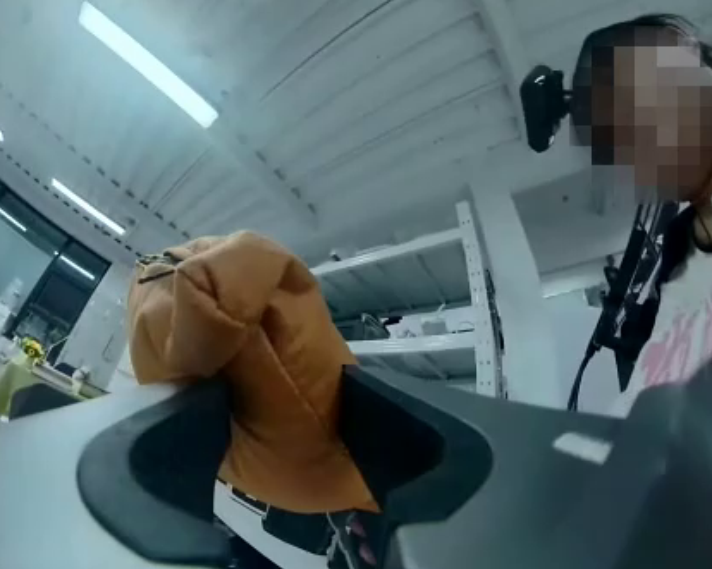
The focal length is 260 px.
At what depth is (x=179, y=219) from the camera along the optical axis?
8.820 ft

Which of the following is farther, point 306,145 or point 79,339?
point 79,339

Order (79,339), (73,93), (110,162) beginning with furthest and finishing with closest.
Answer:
(79,339)
(110,162)
(73,93)

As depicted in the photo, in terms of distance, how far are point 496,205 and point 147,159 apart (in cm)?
307.5

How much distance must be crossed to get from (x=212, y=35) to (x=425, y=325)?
205.2cm

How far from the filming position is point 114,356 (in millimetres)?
2941

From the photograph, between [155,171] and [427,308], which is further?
[155,171]

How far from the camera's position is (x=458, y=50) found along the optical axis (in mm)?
1179

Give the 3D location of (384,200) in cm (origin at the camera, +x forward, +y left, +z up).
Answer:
(211.5, -25.3, 68.9)

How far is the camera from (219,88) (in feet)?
4.410

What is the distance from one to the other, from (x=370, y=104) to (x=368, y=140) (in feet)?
0.924

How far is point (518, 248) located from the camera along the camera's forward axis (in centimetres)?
133.8

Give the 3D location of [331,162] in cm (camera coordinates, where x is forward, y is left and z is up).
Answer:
(194.5, 16.8, 98.1)

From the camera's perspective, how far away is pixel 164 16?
2.661 feet

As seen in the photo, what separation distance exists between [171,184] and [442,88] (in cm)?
270.3

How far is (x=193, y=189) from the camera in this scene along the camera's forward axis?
224.0 cm

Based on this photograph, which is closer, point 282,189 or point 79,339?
point 282,189

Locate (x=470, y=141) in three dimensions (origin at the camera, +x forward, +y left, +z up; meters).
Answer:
(1.711, -0.873, 0.982)

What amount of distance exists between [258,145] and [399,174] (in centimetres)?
118.0

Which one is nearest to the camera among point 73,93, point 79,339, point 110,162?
point 73,93

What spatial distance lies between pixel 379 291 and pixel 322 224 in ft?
3.915

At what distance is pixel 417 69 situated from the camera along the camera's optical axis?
1298 millimetres

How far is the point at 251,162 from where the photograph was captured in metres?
1.811
